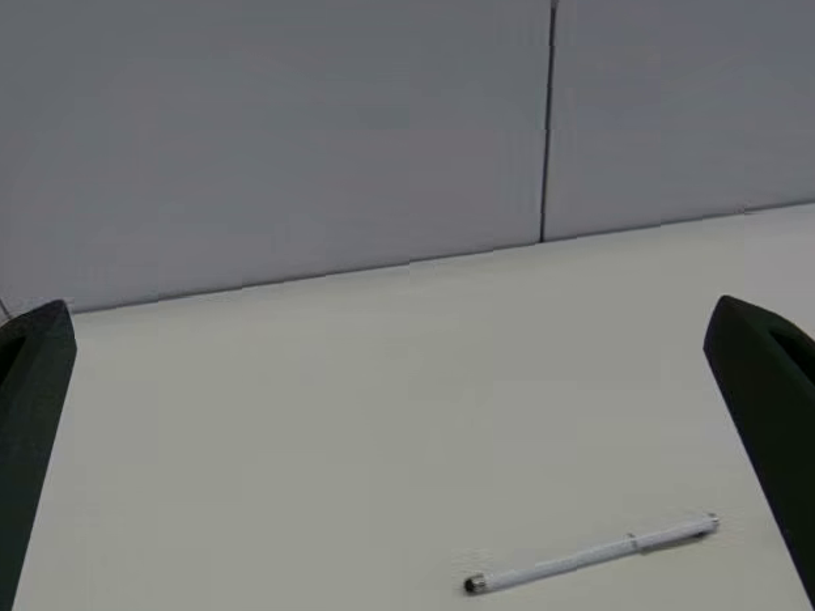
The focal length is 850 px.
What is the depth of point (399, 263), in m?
0.62
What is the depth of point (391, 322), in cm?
58.2
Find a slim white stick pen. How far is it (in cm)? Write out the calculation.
Position in the image: (485, 582)
Edges: (464, 588), (718, 523)
Apparent size = sqrt((718 - 464)^2 + (588 - 523)^2) = 262 px
True size: about 13.9 cm
Depth = focal length * true size / apparent size = 850 * 13.9 / 262 = 45.1 cm
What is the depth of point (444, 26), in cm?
48.2
